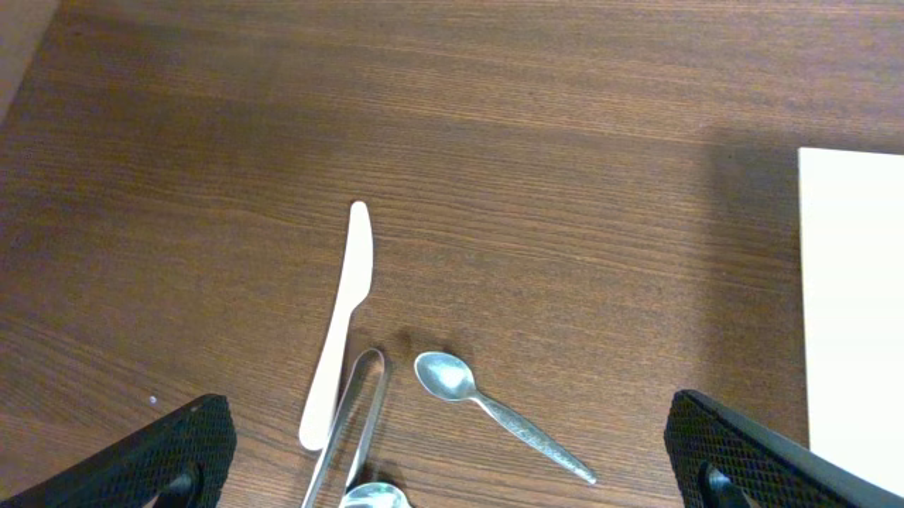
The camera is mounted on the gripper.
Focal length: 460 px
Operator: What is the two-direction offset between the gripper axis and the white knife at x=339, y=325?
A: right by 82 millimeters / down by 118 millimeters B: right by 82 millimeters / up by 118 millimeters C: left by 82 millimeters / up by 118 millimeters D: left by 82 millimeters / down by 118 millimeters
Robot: D: left by 82 millimeters / down by 118 millimeters
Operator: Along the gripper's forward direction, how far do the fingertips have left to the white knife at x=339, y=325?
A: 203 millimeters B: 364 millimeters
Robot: A: 203 millimeters
